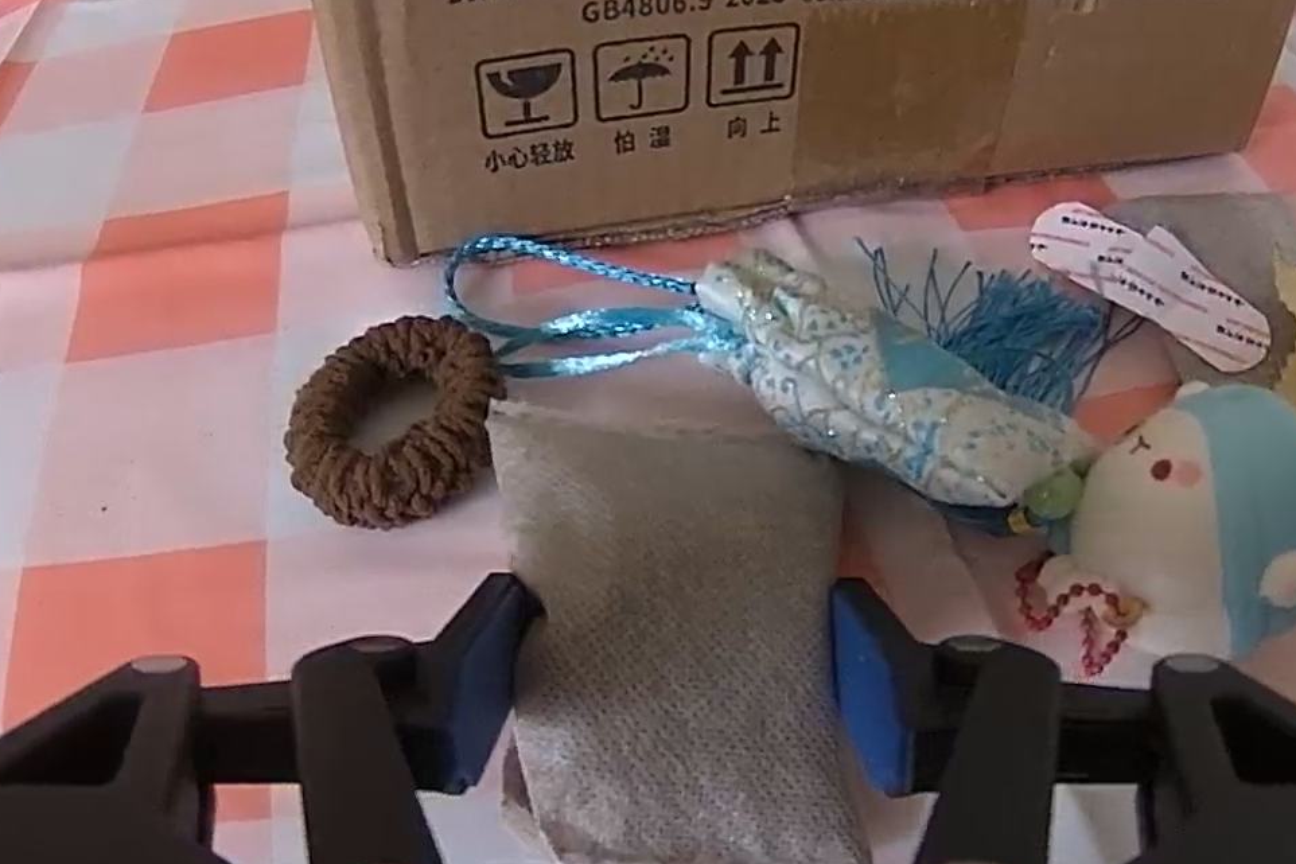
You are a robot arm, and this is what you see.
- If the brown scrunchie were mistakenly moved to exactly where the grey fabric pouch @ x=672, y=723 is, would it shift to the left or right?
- Right
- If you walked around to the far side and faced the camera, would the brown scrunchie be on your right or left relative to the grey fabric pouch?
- Right
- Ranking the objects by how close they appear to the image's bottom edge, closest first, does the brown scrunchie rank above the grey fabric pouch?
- No
